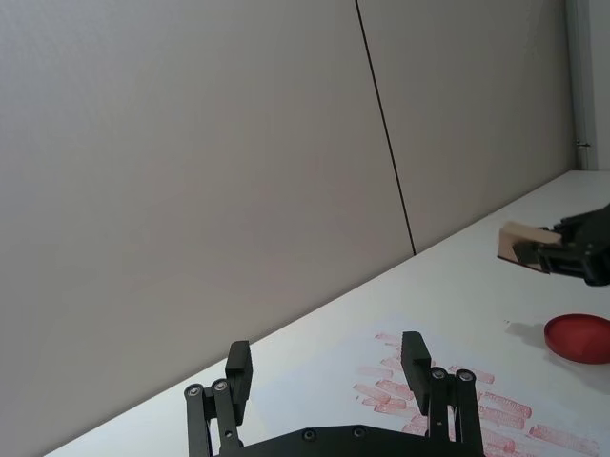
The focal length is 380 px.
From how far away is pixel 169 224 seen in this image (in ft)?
1.450

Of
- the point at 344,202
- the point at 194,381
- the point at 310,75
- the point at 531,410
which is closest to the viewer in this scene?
the point at 531,410

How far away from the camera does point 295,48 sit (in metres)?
0.485

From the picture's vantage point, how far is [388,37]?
54.6 cm

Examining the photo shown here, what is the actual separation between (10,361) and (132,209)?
197 mm

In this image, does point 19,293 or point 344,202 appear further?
point 344,202

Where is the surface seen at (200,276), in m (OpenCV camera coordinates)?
(-0.132, 0.067, 0.467)

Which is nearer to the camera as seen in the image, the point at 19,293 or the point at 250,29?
the point at 19,293

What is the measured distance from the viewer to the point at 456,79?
61.6 cm

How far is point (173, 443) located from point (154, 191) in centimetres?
26.5

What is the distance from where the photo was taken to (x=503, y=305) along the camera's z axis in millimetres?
439

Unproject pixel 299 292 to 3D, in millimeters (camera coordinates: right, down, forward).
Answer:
(-10, 100, 535)

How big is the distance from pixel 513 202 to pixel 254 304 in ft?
1.728

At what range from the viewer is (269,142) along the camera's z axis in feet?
1.593

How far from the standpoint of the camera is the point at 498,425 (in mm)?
294

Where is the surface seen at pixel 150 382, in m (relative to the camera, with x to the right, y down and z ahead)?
(-0.190, 0.194, 0.453)

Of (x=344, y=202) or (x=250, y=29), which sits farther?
(x=344, y=202)

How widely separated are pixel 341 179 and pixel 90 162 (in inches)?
12.46

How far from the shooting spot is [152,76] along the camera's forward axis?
1.353 ft

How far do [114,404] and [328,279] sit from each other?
1.021 feet

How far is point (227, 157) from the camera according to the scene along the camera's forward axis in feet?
1.520

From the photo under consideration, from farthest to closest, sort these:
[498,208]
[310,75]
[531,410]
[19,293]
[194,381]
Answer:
1. [498,208]
2. [310,75]
3. [194,381]
4. [19,293]
5. [531,410]

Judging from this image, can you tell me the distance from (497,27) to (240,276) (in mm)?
600
